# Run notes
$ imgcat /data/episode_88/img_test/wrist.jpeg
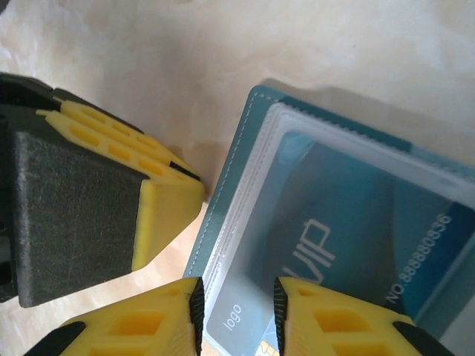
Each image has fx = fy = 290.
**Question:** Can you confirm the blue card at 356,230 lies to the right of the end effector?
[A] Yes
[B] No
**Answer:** A

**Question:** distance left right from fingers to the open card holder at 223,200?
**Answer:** Left 0.006 m.

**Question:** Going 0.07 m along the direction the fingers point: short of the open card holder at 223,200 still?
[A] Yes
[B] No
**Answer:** B

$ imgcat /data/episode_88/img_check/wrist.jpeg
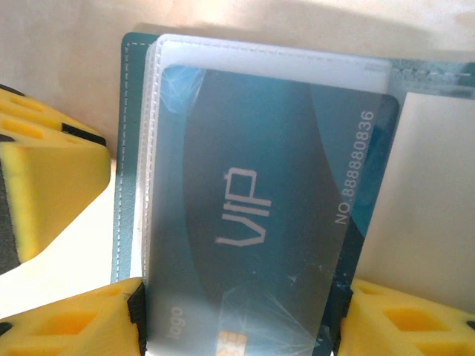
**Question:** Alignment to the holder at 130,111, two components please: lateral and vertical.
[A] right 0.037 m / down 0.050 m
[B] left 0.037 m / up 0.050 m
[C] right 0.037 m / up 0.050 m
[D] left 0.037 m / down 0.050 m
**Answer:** B

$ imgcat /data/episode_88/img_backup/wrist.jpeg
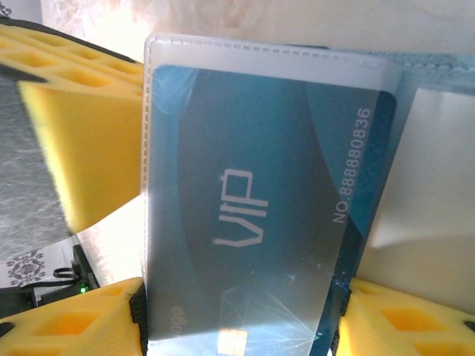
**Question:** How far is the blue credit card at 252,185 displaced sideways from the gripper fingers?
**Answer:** Right 0.003 m.

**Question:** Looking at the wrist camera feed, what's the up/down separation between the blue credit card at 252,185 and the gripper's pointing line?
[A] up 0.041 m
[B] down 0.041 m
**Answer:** A

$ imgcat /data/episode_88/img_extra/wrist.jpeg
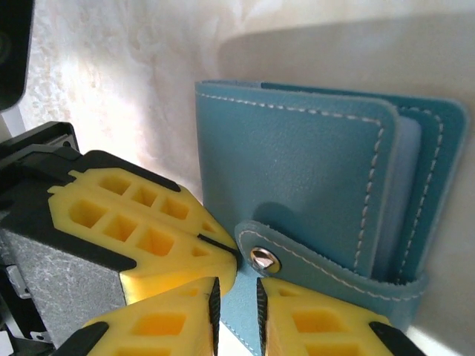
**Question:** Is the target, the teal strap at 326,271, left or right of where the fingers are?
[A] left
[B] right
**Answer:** B

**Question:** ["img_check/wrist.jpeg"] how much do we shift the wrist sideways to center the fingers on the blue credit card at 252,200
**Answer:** Right 0.003 m.

